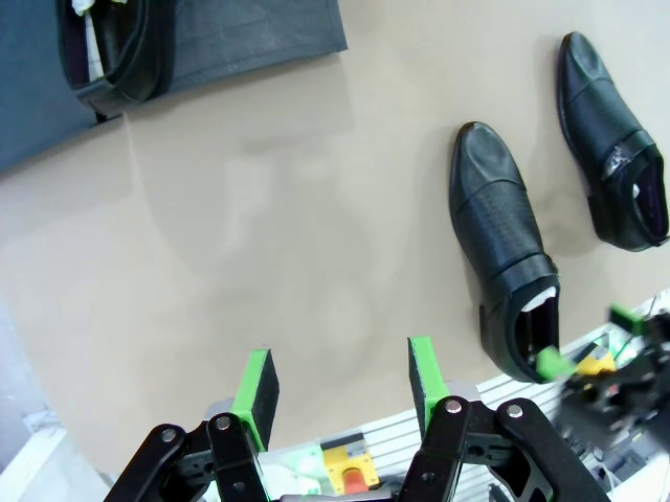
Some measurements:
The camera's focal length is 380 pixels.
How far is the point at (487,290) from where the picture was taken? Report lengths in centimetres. 34.8 centimetres
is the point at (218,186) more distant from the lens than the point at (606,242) No
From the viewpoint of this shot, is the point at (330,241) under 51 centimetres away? Yes
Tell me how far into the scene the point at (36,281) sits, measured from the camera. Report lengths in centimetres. 34.2 centimetres
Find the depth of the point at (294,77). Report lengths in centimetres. 34.0 centimetres
